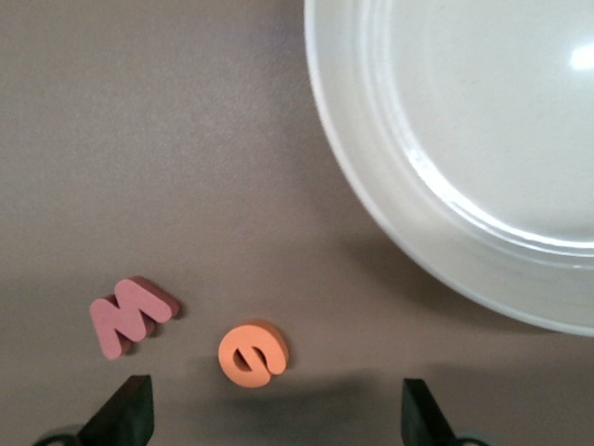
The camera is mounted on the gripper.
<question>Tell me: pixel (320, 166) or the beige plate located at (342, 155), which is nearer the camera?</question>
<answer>the beige plate located at (342, 155)</answer>
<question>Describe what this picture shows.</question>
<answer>A pale plate is partly in view at the upper right, with two small letter-shaped pieces, one pinkish-red and one orange, lying below and to its left, and dark gripper tips at the bottom edge.</answer>
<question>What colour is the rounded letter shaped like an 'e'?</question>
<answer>The rounded letter is orange.</answer>
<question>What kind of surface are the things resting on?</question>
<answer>They are resting on a smooth, plain brownish-grey surface.</answer>
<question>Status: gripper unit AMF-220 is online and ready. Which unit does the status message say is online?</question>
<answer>AMF-220</answer>
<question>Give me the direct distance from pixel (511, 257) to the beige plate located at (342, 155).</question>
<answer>roughly 7.0 cm</answer>
